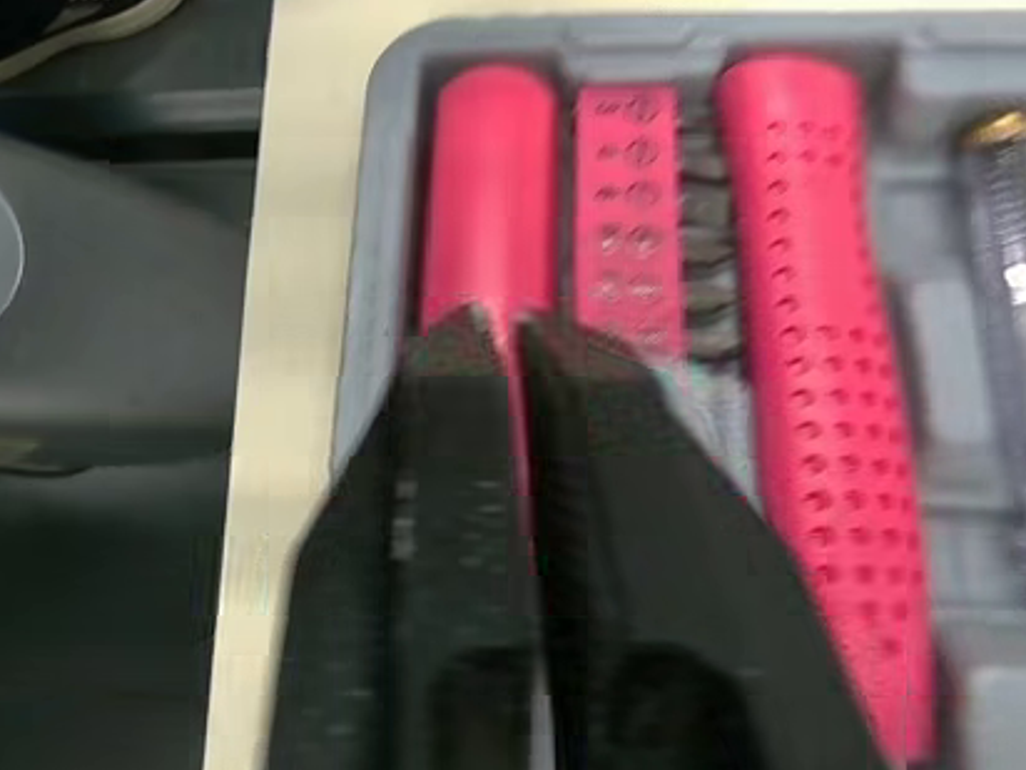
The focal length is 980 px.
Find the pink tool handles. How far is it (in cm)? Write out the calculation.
Pixel: (494, 195)
Opposite edges: (423, 204), (555, 208)
Apparent span = sqrt((555 - 423)^2 + (208 - 204)^2) = 132 px
True span: about 2.1 cm
Distance from the camera = focal length * true span / apparent span = 980 * 2.1 / 132 = 15.6 cm
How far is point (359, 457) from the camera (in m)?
0.07
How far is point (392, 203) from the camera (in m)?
0.16
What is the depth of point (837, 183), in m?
0.15
